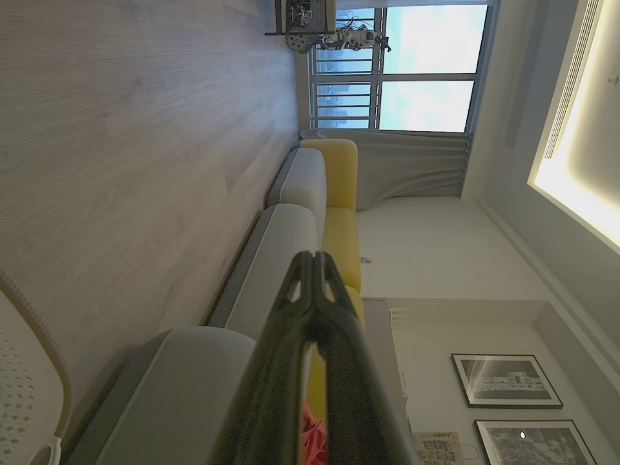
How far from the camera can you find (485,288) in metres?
2.523

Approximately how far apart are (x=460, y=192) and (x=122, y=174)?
384.7 cm

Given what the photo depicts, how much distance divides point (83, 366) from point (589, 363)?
272.0 centimetres

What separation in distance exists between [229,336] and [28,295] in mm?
384

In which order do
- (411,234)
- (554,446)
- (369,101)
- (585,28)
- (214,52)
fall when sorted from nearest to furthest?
1. (214,52)
2. (554,446)
3. (585,28)
4. (411,234)
5. (369,101)

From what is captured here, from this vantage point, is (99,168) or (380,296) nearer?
(99,168)

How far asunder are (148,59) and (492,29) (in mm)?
3476

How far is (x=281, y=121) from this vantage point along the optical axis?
101.86 inches

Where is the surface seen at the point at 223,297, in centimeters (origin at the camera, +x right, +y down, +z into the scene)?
(-33.1, 24.8, 122.9)

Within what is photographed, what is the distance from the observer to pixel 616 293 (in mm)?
1998

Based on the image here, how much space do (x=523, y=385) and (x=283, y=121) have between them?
8.915 feet

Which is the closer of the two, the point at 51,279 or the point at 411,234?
the point at 51,279

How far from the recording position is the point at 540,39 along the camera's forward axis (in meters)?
2.708

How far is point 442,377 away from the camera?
2215 mm

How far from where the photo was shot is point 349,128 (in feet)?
12.000

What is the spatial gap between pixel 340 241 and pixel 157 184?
6.056ft

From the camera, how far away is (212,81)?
122.8cm

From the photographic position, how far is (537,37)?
108.64 inches

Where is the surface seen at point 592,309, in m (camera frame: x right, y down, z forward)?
(2.069, 0.570, 2.195)

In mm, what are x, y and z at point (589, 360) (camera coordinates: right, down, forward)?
(1837, 843, 1967)

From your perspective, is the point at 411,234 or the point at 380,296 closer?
the point at 380,296

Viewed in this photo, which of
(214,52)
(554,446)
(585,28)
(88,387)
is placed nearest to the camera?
(88,387)

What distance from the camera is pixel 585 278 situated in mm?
2258
